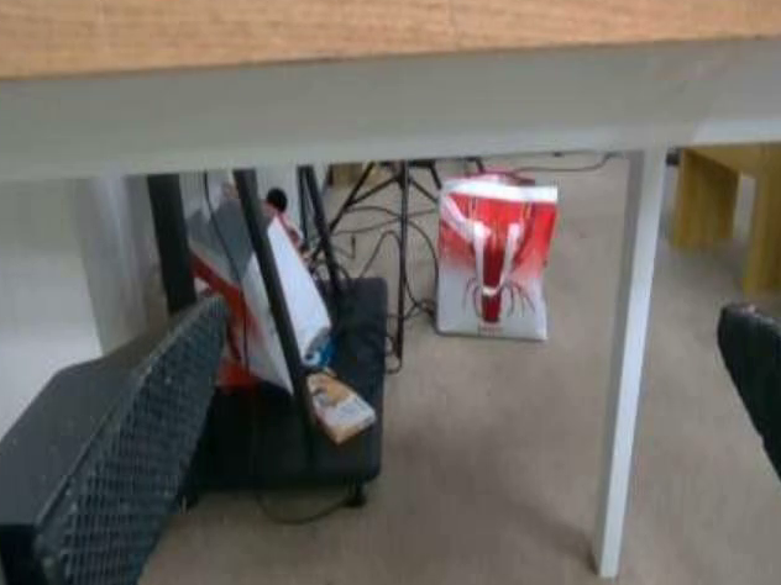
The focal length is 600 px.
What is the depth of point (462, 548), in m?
1.038
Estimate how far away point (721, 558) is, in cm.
98.7
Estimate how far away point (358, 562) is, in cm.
102.0
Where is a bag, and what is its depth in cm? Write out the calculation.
Position in the image: (497, 215)
Edges: (439, 251), (546, 259)
Apparent size = sqrt((546 - 439)**2 + (259 - 251)**2) = 107 px
True size ~ 26.8 cm
Distance from the camera = focal length * true size / apparent size = 600 * 26.8 / 107 = 150.3 cm
